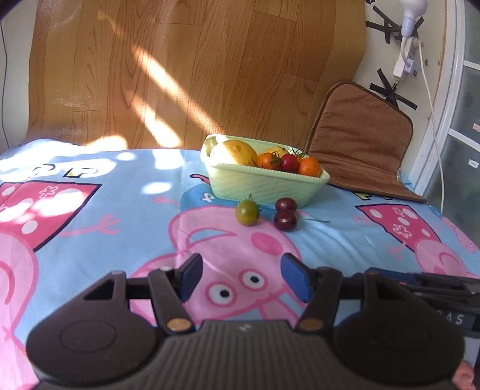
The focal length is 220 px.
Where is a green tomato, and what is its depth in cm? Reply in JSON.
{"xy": [247, 212], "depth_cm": 23.9}
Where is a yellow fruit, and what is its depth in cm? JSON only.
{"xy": [234, 151], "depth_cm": 28.5}
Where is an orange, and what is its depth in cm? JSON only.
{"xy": [309, 166], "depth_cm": 29.6}
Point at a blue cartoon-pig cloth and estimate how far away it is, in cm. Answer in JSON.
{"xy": [90, 240], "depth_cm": 17.5}
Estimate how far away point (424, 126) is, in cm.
56.2
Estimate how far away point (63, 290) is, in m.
0.12
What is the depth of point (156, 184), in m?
0.29
